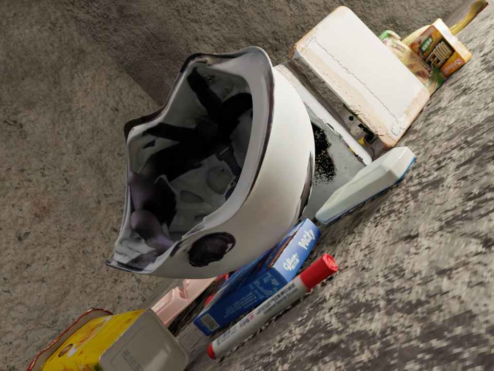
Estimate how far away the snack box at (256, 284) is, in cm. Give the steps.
Opposite edges: (196, 326), (320, 232)
Physical span ≈ 16.7 cm
Apparent span = √((320 - 196)² + (326 - 232)²) = 156 px
Focal length ≈ 470 px
Depth = focal length × physical span / apparent span = 470 × 16.7 / 156 = 50.3 cm
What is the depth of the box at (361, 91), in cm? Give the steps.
Opposite edges: (307, 205), (429, 98)
Physical span ≈ 20.9 cm
Apparent span = √((429 - 307)² + (205 - 98)²) = 162 px
Depth = focal length × physical span / apparent span = 470 × 20.9 / 162 = 60.6 cm
